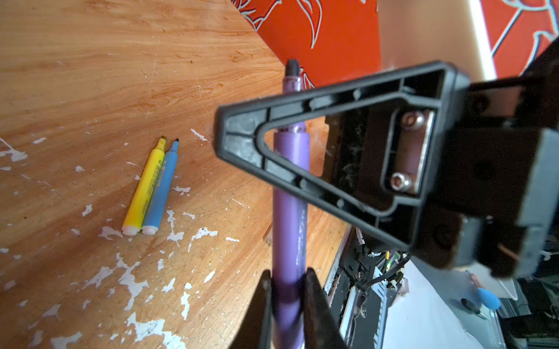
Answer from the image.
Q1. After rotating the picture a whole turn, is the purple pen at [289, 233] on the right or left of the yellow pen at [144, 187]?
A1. right

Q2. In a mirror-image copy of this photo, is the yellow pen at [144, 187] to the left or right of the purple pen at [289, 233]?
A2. right

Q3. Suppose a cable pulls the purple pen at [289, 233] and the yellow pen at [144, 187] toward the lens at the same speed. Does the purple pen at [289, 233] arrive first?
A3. yes

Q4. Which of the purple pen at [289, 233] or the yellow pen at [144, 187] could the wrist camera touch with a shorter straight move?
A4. the purple pen

